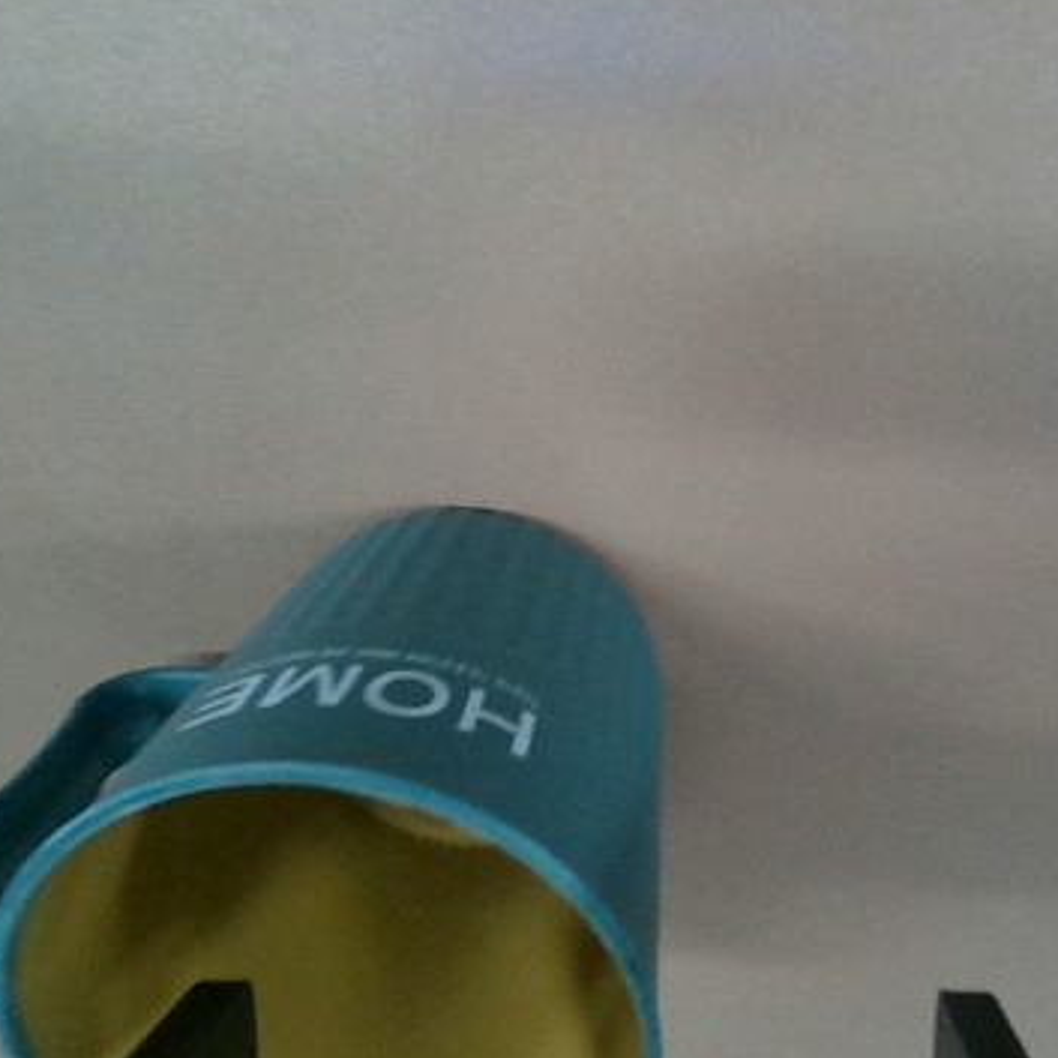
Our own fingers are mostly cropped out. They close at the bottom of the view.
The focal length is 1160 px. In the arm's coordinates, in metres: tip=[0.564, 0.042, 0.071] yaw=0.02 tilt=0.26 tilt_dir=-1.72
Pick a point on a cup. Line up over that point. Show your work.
Cup: pixel (391, 708)
Where the gripper would land: (640, 750)
Gap right in the picture: about -0.026 m
Gap up in the picture: about 0.049 m
Picture right, in the arm's axes = (cos(yaw), sin(yaw)) = (cos(0.02), sin(0.02)) = (1.000, 0.020)
Picture up, in the arm's axes = (-sin(yaw), cos(yaw)) = (-0.020, 1.000)
Move = gap right * picture right + gap up * picture up = -0.026 * (1.000, 0.020) + 0.049 * (-0.020, 1.000) = (-0.027, 0.048) m
Goal = tip + move = (0.564, 0.042) + (-0.027, 0.048) = (0.537, 0.090) m
Length of the move = sqrt((-0.027)^2 + 0.048^2) = 0.055 m
Lined up before moving (within 0.02 m)? 0.055 >= 0.02, so no
